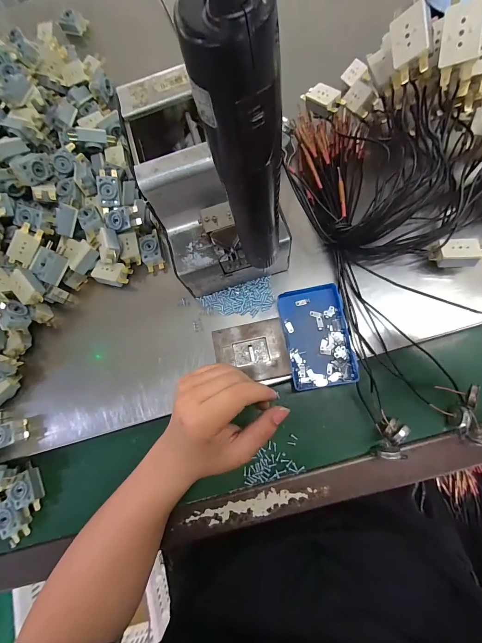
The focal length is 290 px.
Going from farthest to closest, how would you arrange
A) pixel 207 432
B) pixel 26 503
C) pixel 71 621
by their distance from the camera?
pixel 26 503 > pixel 71 621 > pixel 207 432

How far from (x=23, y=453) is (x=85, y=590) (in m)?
0.176

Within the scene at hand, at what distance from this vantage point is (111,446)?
0.378m

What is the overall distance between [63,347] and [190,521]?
0.274 meters

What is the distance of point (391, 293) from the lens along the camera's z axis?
338 mm

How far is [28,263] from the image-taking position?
1.202 feet

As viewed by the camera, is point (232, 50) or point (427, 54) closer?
point (232, 50)

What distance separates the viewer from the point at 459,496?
730mm

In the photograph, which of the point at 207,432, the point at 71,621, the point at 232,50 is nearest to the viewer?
the point at 232,50

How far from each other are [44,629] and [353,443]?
0.336 meters

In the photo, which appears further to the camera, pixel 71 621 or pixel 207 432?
pixel 71 621

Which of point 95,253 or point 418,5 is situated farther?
point 95,253

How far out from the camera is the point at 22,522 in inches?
13.68

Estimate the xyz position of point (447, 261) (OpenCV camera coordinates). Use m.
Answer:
(0.230, -0.067, 0.321)

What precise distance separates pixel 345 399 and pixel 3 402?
1.360ft

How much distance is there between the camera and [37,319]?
0.363 m

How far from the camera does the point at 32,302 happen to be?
0.353 metres

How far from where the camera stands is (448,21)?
22.7cm

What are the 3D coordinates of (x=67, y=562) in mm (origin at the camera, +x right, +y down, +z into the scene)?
(-172, 239, 285)

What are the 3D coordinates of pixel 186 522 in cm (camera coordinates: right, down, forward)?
(-6.2, 23.0, 33.0)

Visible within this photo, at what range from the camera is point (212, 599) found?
30.0 centimetres

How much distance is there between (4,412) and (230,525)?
12.27 inches

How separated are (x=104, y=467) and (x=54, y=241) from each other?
302 millimetres
